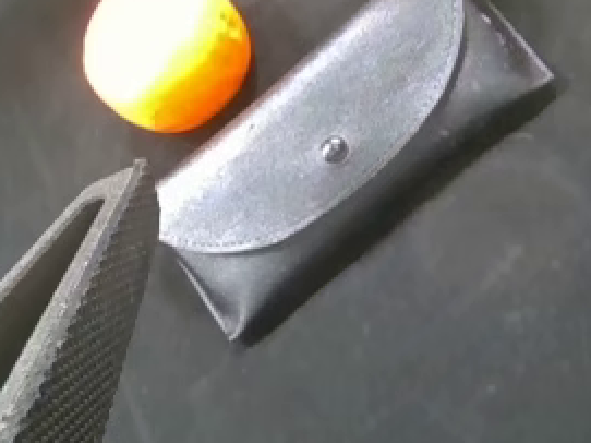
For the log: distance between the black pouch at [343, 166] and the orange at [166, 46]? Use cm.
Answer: 10.4
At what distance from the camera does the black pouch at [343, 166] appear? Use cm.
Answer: 26.3
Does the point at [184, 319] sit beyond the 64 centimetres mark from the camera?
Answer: nope
